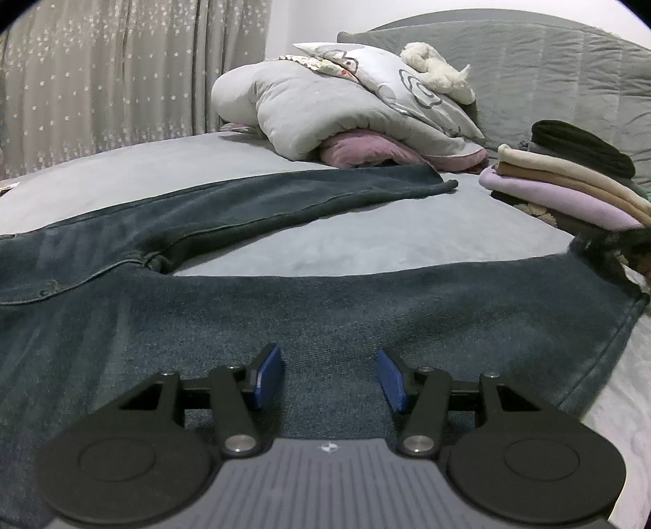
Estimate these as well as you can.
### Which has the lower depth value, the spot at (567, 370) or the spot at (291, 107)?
The spot at (567, 370)

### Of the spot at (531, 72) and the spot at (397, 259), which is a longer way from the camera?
The spot at (531, 72)

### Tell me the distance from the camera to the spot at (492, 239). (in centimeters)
About 34 cm

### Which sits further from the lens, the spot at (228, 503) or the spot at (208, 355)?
The spot at (208, 355)

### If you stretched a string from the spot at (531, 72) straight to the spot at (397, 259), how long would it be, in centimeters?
About 93 cm

